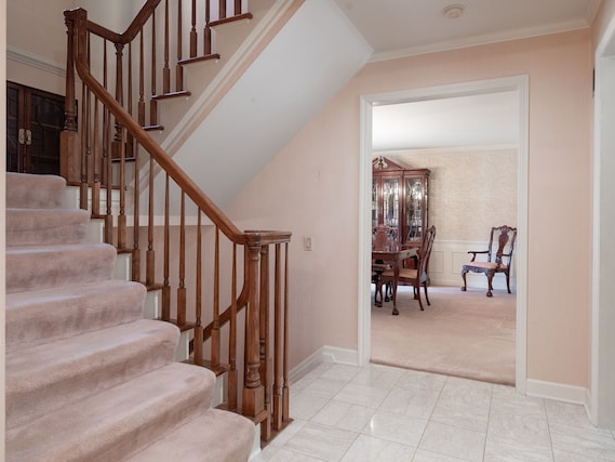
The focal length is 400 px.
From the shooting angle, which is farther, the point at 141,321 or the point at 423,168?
the point at 423,168

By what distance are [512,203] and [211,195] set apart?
5739 millimetres

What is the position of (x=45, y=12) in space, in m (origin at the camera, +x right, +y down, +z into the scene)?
(-2.25, -1.89, 3.56)

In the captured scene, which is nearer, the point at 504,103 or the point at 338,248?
the point at 338,248

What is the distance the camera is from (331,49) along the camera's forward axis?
9.06 ft

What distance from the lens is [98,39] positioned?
3.77 m

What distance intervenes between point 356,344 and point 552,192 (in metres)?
1.81

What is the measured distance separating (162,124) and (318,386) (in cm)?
208

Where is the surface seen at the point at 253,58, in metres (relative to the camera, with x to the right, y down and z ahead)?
(-0.32, -1.03, 2.42)

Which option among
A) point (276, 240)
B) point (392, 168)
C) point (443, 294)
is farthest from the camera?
point (392, 168)

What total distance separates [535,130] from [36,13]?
13.4ft

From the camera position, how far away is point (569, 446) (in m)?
2.04

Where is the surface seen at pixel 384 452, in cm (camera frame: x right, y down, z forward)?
(38, 111, 200)

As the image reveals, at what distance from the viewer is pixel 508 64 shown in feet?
8.99

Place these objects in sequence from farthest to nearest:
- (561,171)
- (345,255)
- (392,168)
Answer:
1. (392,168)
2. (345,255)
3. (561,171)

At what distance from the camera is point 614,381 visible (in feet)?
7.05

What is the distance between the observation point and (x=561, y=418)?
233 cm

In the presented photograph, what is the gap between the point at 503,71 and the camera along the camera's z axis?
9.04 feet

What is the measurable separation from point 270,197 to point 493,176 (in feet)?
17.1

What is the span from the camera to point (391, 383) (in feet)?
9.37

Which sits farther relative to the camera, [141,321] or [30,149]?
[30,149]

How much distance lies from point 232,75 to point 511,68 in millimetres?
1892

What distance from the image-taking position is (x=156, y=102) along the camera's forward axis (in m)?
2.73
